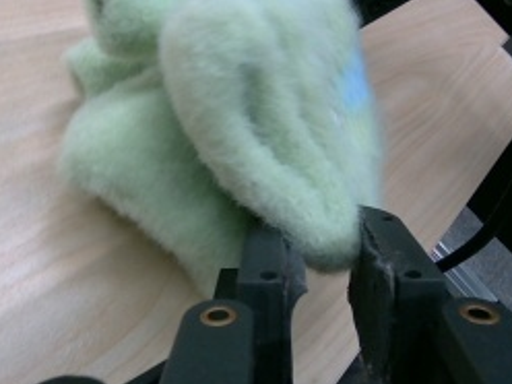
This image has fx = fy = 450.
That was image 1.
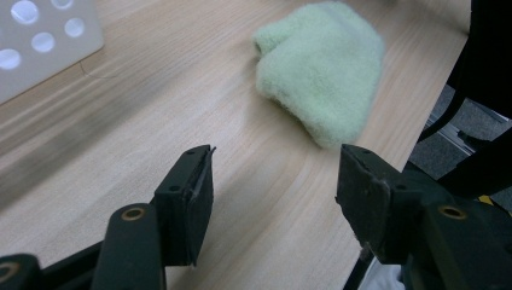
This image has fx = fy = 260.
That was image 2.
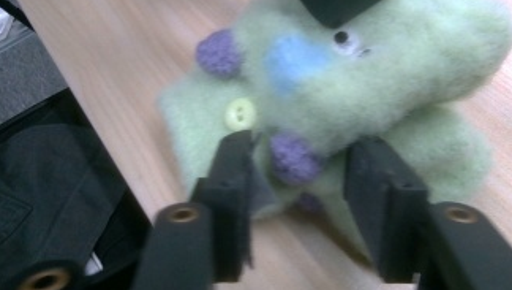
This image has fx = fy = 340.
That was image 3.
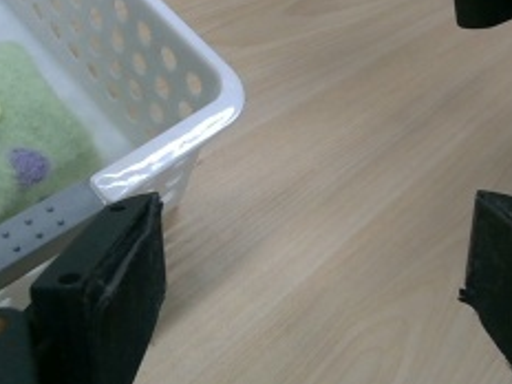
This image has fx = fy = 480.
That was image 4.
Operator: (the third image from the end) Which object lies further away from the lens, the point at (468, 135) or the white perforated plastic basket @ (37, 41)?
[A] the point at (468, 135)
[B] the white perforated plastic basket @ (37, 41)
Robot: [A]
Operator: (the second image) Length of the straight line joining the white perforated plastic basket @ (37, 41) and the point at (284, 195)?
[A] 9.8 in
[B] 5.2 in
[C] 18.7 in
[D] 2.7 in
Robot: [B]
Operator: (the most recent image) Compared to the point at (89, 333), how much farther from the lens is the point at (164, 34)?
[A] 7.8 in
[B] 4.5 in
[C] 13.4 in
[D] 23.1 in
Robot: [B]
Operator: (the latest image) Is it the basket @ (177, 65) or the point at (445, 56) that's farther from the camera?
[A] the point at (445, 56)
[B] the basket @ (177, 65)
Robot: [A]
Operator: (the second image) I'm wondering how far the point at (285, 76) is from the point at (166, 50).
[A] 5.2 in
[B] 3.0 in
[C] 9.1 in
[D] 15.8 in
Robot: [B]
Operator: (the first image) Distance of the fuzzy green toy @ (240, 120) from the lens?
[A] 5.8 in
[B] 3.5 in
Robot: [B]
